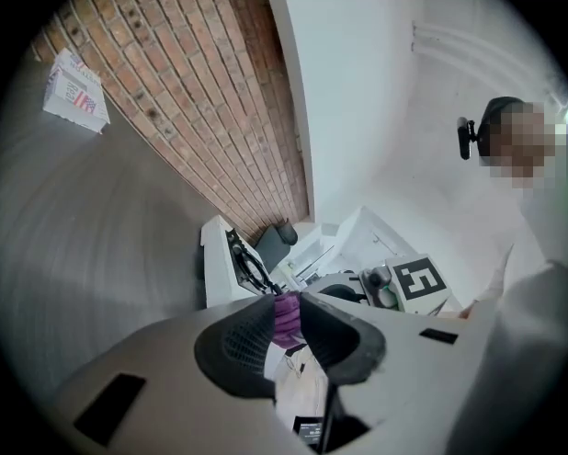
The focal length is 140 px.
1. Pixel (225, 149) and pixel (338, 147): which is further from the camera?
Pixel (338, 147)
2. Which lies at the greater depth: pixel (367, 261) or pixel (391, 172)?
Pixel (367, 261)
3. Range to pixel (176, 172) in metres?
About 0.535 m
4. how far apart pixel (400, 302) and pixel (391, 172)
Measure in metres.
About 2.567 m
5. Work out which of pixel (400, 302) and pixel (291, 188) is closer to the camera.
Pixel (400, 302)
6. Report the point-to-point distance between pixel (338, 147) and pixel (176, 172). Measure in metres.
About 1.032 m
